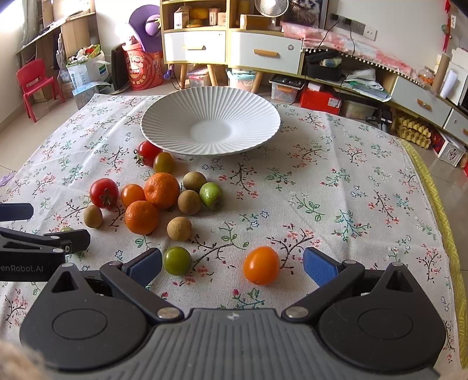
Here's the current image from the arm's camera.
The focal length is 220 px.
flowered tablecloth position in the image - 336,190
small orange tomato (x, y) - 132,194
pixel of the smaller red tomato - 148,153
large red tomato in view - 1
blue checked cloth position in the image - no blue checked cloth in view
